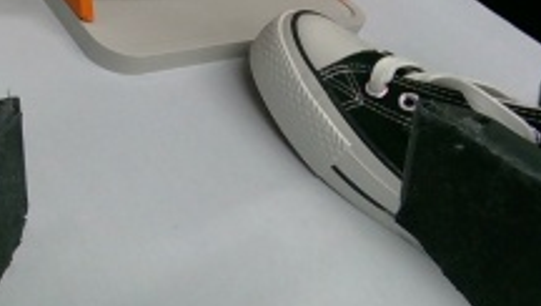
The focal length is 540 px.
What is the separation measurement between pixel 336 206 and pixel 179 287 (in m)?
0.098

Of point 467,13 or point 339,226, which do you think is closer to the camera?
point 339,226

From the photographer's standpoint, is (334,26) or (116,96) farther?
(334,26)

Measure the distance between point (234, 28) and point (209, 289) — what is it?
17.5 cm

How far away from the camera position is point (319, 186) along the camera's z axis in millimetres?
274

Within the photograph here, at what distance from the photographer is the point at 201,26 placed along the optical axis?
313mm

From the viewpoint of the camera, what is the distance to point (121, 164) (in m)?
0.223

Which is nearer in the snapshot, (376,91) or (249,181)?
(249,181)

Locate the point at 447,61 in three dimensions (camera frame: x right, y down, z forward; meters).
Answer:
(0.138, -0.074, 0.461)

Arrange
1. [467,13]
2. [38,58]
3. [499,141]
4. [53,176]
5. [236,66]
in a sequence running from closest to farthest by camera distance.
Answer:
[499,141]
[53,176]
[38,58]
[236,66]
[467,13]

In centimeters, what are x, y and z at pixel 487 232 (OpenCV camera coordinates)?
(3.1, 1.1, 8.9)

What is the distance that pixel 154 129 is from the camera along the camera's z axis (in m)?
0.246

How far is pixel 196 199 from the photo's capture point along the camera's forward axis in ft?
0.755

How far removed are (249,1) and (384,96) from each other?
0.133 m

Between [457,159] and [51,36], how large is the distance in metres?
0.223

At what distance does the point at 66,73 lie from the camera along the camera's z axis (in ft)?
0.799

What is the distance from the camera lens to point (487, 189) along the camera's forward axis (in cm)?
8.8

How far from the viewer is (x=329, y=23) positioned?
1.050 ft

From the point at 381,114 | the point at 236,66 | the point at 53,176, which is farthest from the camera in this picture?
the point at 236,66

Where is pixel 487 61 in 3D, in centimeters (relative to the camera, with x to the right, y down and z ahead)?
(18.2, -8.0, 50.0)

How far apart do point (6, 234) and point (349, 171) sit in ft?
0.643

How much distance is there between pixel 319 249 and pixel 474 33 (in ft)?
1.211

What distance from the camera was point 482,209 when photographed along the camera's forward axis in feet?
0.294
